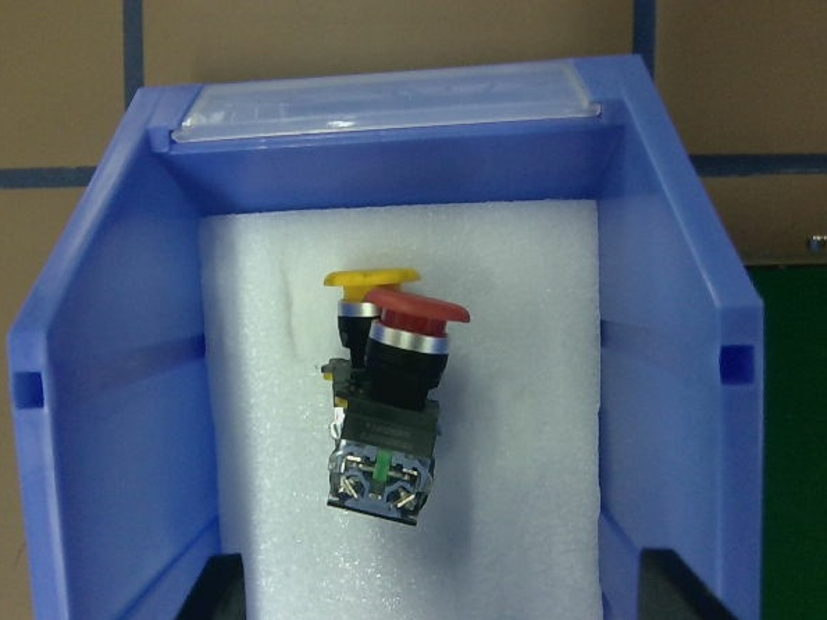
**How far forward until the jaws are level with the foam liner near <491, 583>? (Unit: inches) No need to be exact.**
approximately 5 in

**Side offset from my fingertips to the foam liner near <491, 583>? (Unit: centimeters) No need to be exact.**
3 cm to the right

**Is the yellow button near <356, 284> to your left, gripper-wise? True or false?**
true

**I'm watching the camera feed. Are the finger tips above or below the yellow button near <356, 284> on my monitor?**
below

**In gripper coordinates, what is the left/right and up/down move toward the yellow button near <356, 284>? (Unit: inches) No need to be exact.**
1 in to the left; 3 in up

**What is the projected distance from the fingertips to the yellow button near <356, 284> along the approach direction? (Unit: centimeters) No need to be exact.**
approximately 9 cm

